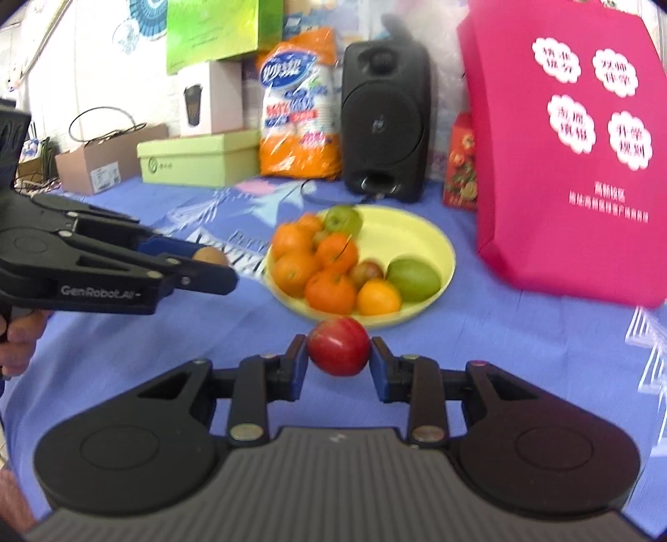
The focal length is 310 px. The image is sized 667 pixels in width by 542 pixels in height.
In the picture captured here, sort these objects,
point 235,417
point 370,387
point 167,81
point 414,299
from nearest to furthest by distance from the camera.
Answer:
point 235,417
point 370,387
point 414,299
point 167,81

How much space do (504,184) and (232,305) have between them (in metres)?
0.26

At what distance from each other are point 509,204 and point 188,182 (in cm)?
49.4

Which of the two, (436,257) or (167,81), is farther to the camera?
(167,81)

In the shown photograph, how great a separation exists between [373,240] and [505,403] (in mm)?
267

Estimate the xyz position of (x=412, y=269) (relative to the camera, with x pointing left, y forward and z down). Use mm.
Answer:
(-58, 234, 1)

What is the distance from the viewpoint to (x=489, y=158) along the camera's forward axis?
0.25 m

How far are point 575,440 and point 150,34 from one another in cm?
94.8

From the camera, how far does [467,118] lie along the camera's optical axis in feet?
1.13

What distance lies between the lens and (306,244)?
0.906 feet

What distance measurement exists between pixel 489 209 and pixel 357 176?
205 millimetres

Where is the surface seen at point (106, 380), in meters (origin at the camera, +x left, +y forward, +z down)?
(0.172, 0.173, 0.083)

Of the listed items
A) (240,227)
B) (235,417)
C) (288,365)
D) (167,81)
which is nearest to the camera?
(235,417)

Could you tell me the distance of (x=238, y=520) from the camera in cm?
3.4

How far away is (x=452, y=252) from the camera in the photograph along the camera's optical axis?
27.0 cm

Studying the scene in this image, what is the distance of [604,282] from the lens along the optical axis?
21.6 centimetres

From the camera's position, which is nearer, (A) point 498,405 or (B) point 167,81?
(A) point 498,405

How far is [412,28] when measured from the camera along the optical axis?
1.182 feet

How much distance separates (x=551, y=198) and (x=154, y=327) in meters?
0.36

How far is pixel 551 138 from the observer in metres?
0.23

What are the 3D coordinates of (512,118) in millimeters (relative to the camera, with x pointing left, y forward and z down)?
(-167, 238, -143)

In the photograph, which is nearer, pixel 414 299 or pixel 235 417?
pixel 235 417

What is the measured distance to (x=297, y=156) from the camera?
456 millimetres
